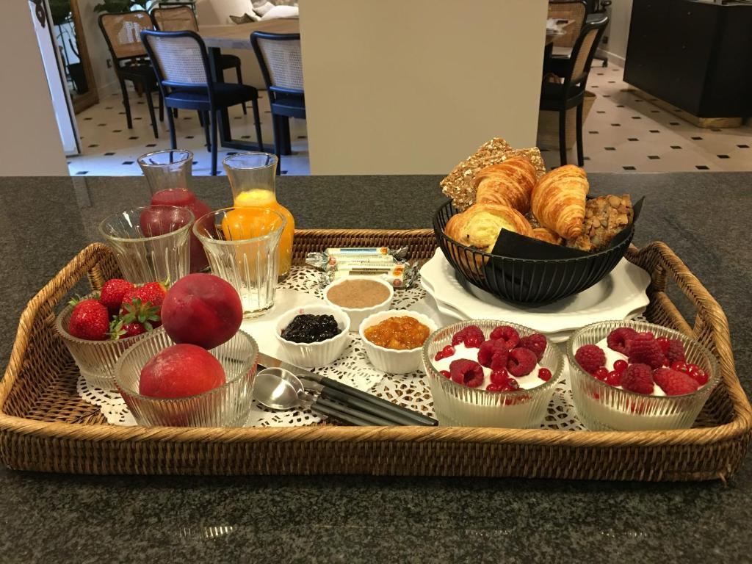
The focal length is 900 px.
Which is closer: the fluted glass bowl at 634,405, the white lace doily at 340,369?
The fluted glass bowl

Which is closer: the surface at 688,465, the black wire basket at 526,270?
The surface at 688,465

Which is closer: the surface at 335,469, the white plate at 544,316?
The surface at 335,469

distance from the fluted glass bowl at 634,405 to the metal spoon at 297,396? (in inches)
11.2 inches

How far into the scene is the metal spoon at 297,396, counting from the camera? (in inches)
31.2 inches

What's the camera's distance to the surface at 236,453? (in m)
0.710 meters

